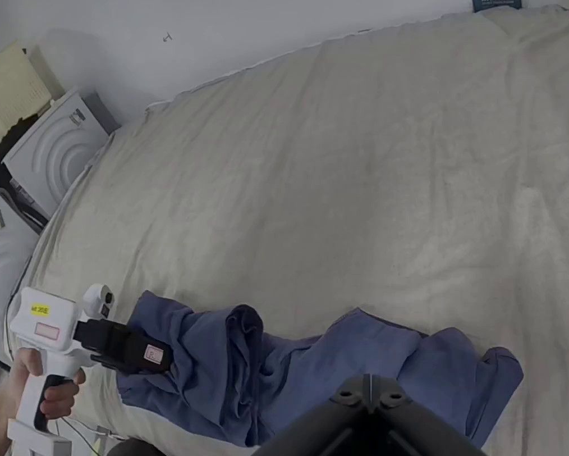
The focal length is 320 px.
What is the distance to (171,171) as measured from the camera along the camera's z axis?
72.2 centimetres

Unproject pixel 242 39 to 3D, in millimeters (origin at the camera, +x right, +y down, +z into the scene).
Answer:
(-206, -747, 1152)

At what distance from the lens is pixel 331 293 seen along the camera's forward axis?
0.329 m

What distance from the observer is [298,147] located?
535 millimetres

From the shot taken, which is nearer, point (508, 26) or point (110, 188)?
point (508, 26)

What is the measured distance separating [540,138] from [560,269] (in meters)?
0.203

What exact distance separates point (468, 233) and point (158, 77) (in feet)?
5.096

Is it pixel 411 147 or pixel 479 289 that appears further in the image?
pixel 411 147

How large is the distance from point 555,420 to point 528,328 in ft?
0.279

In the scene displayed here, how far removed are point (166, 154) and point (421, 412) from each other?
2.857 ft

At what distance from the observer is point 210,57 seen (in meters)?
1.250

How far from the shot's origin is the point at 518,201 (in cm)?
28.0

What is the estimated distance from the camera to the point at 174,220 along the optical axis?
574 mm

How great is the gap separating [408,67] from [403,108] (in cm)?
17.6

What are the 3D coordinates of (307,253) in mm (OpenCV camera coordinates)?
(27, 30, 380)

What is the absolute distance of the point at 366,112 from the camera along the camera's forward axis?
0.519 metres

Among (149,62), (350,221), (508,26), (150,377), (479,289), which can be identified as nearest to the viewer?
(479,289)

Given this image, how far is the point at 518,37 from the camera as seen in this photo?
49.9cm

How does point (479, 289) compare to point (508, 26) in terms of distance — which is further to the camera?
point (508, 26)

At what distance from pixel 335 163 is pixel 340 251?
0.527 feet

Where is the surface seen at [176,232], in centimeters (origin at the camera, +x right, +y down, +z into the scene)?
(-19.0, 0.7, 54.6)

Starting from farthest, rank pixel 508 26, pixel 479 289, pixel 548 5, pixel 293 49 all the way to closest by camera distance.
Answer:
pixel 293 49
pixel 548 5
pixel 508 26
pixel 479 289

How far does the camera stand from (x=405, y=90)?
51.5 cm
